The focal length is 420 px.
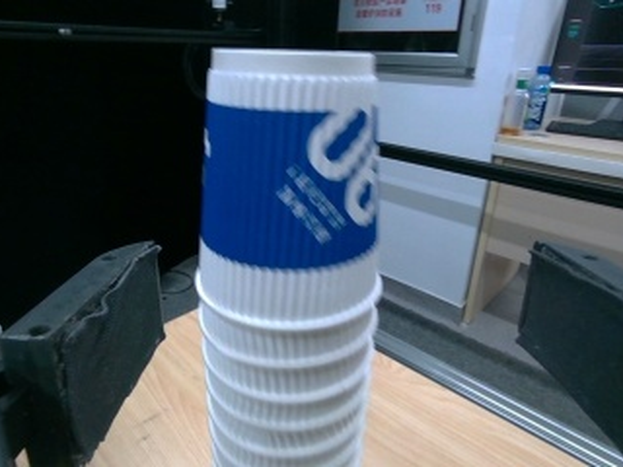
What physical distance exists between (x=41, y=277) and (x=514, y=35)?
1.59 metres

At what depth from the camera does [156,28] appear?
1.27 metres

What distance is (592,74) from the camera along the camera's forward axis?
148.4 cm

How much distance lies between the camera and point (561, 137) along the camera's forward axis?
138.8 centimetres

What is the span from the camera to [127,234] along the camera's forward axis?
1.39 metres

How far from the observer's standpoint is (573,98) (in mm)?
1773

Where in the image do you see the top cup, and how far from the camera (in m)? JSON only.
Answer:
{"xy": [289, 183], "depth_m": 0.135}

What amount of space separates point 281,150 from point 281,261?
3.7 centimetres

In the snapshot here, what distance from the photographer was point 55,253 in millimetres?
1257

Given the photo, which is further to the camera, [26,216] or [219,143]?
[26,216]

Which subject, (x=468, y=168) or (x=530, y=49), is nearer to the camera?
(x=468, y=168)

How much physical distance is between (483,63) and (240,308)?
142.7cm

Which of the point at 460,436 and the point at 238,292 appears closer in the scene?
the point at 238,292

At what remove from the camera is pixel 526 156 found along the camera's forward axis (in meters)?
1.30

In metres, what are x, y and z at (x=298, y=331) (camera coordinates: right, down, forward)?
(-0.005, 0.035, 0.151)

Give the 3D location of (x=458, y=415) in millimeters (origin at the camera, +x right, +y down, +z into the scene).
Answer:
(171, 213, 495)

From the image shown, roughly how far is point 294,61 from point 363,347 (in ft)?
0.37

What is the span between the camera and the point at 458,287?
5.277 feet
